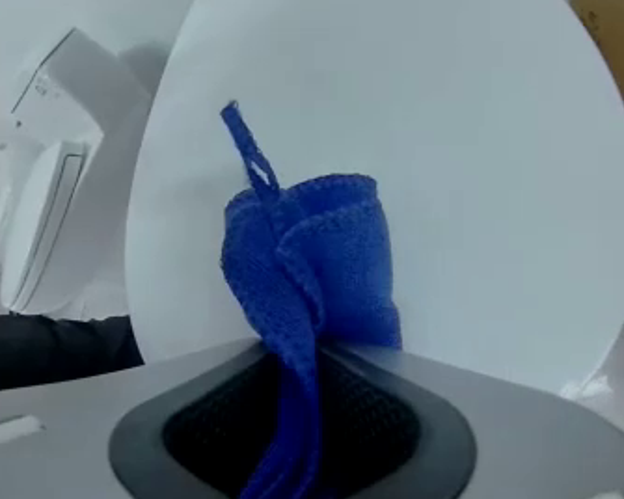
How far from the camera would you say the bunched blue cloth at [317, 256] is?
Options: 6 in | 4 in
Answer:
4 in
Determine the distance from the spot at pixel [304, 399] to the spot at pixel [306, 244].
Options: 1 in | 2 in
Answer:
2 in
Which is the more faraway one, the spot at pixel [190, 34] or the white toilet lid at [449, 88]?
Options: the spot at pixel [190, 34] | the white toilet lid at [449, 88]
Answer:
the spot at pixel [190, 34]
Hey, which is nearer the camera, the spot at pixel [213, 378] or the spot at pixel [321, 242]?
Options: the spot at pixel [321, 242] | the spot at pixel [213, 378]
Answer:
the spot at pixel [213, 378]
